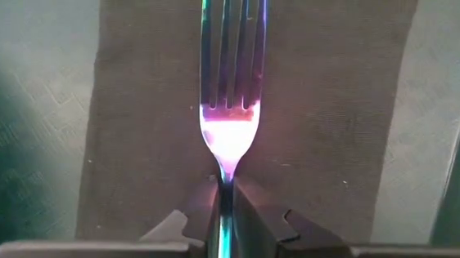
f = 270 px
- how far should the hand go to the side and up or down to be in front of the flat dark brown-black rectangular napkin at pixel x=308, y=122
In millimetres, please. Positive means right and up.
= 31, 29
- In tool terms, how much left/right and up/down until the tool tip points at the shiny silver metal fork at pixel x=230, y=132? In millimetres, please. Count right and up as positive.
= 1, 25
